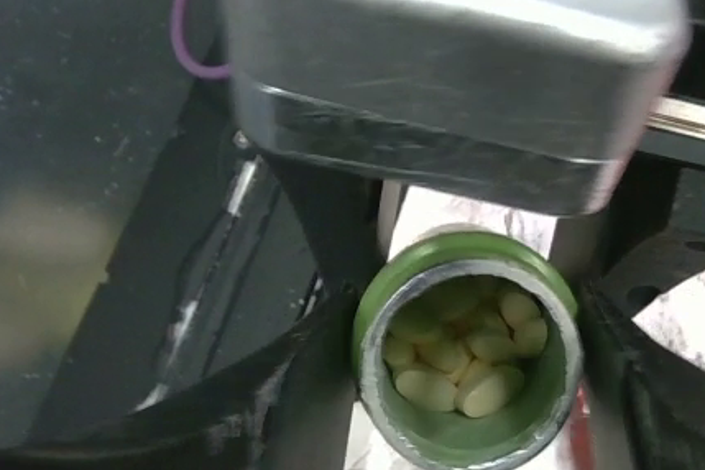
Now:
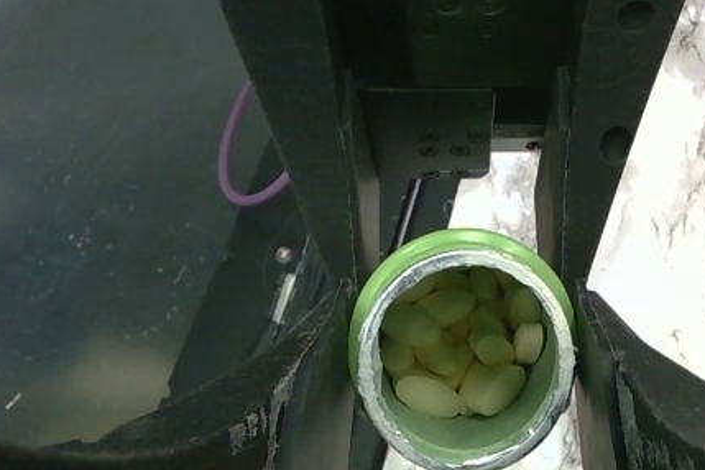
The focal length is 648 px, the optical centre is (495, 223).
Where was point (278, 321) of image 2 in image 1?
[234, 213]
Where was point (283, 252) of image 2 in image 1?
[242, 137]
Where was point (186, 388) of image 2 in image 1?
[126, 275]
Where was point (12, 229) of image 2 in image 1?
out of view
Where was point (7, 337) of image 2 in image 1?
out of view
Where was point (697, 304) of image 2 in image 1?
hidden
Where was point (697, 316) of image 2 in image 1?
hidden
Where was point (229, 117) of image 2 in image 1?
out of view
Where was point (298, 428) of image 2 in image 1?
on the gripper
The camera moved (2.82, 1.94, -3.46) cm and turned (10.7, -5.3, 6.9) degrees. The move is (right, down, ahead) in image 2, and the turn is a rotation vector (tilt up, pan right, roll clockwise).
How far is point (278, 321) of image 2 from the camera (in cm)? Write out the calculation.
Same point in image 1: (234, 213)
Lens distortion: small
With the camera's turn undone = (234, 213) rotated by (-10.7, 5.3, -6.9) degrees = (305, 361)
Parallax in y = 361 - 321 = 40 px
Pixels from centre = 361 - 223 = 138 px
Depth = (focal length × move down - pixels from centre × move ahead) / parallax = (648 × 1.94 - 138 × (-3.46)) / 40 = (1257.12 - (-477.48)) / 40 = 1734.6 / 40 = 43.4 cm
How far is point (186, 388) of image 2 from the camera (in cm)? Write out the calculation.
Same point in image 1: (126, 275)
Lens distortion: small
With the camera's turn undone = (126, 275) rotated by (-10.7, 5.3, -6.9) degrees = (205, 435)
Parallax in y = 435 - 388 = 47 px
Pixels from centre = 435 - 223 = 212 px
Depth = (focal length × move down - pixels from centre × move ahead) / parallax = (648 × 1.94 - 212 × (-3.46)) / 47 = (1257.12 - (-733.52)) / 47 = 1990.64 / 47 = 42.4 cm
